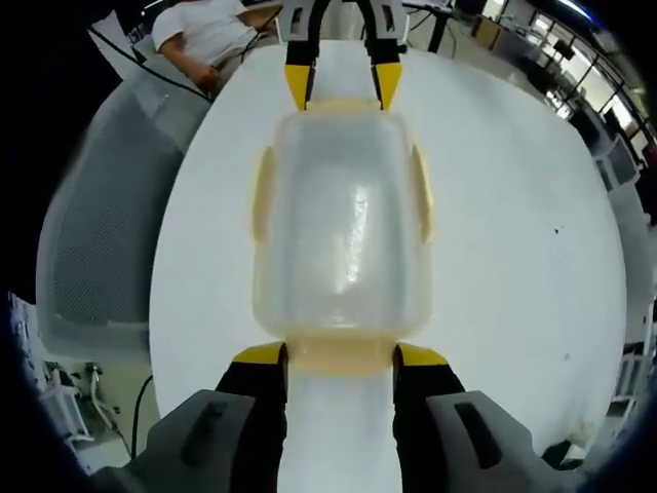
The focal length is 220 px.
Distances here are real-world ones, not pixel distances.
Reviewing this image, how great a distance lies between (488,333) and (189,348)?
1.057 ft

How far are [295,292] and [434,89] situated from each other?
398 mm

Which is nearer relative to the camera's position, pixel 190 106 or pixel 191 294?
pixel 191 294

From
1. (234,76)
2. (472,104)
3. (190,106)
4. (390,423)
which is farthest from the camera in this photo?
(234,76)

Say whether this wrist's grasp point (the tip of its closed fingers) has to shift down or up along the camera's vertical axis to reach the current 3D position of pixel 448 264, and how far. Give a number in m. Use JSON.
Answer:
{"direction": "up", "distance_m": 0.041}

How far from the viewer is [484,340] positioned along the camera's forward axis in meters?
0.178

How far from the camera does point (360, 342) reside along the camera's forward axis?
0.375ft

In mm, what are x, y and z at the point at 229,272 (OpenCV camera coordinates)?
(-109, 23, 199)

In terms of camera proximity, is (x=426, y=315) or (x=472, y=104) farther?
(x=472, y=104)

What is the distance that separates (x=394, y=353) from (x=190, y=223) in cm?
24.9

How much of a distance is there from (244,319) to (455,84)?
0.527 meters

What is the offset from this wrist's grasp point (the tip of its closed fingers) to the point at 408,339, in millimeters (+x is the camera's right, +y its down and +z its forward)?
(53, 26, 52)

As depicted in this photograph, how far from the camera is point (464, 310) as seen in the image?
0.187 metres

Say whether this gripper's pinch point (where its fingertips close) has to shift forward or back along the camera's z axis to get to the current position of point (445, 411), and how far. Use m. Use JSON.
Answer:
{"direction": "back", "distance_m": 0.082}

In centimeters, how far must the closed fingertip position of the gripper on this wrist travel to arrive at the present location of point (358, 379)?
7.8

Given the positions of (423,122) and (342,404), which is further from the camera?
(423,122)

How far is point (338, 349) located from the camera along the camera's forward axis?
11.3 cm

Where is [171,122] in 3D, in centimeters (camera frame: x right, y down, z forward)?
(-25.7, -19.8, 22.0)

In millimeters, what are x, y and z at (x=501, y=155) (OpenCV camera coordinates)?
(256, -147, 244)

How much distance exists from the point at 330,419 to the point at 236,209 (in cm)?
23.8

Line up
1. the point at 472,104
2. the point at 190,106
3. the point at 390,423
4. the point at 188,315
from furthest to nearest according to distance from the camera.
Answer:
the point at 472,104 > the point at 190,106 > the point at 188,315 > the point at 390,423

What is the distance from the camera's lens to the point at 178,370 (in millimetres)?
169

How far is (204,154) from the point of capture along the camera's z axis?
0.795 feet

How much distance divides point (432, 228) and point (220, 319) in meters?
0.236

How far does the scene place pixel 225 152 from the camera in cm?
24.1

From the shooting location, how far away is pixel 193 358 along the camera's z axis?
17.4cm

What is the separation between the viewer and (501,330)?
18.0 cm
